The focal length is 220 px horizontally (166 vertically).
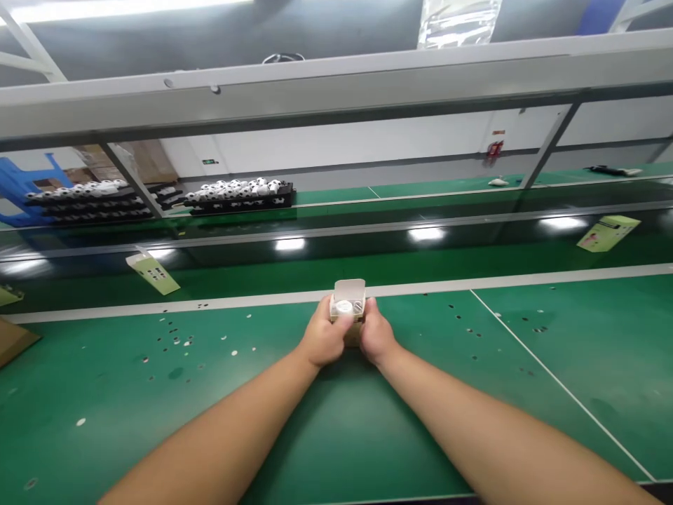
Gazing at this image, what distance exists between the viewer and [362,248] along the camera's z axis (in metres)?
1.68

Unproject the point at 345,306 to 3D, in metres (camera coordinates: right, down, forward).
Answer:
(0.014, 0.115, 0.353)

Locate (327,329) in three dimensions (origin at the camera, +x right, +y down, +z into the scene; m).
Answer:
(-0.014, 0.147, 0.317)

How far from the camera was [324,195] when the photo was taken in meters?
1.36

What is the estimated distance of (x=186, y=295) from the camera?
4.386 feet

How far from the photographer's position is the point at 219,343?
42.8cm

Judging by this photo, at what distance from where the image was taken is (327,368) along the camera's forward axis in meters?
0.38

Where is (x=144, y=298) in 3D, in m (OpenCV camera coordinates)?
(-1.027, 0.327, 1.129)

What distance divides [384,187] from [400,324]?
117.4 cm

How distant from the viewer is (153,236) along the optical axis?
1.26 meters

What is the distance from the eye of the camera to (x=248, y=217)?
4.019 ft

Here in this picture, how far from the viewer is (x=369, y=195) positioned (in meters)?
1.31

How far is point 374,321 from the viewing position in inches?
13.10
